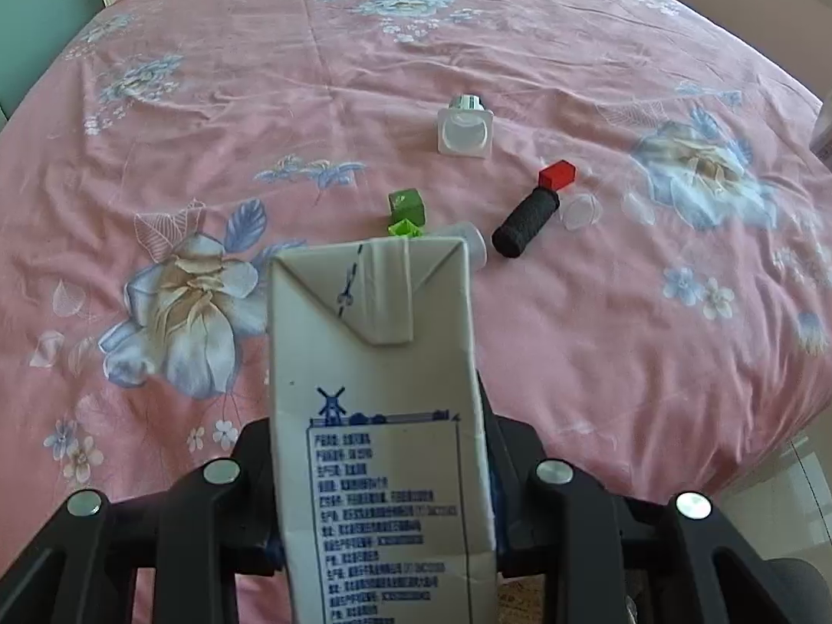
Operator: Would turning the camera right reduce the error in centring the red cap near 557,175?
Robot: yes
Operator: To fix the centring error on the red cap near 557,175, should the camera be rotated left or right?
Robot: right
